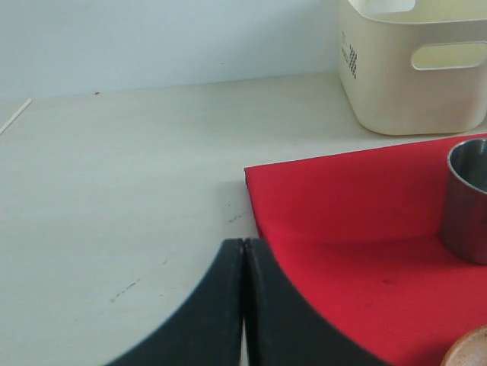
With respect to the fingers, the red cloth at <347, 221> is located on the right.
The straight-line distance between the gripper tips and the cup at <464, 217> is twenty-three centimetres.
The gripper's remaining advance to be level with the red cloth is twenty-one centimetres.
